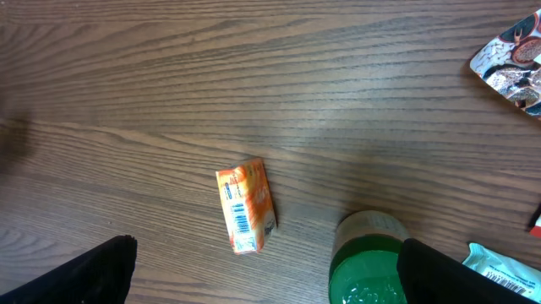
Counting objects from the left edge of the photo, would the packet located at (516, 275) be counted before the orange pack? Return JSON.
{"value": "no"}
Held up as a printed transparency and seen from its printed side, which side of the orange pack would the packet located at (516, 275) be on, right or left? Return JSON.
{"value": "right"}
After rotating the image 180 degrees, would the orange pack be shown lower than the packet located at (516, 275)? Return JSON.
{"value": "yes"}
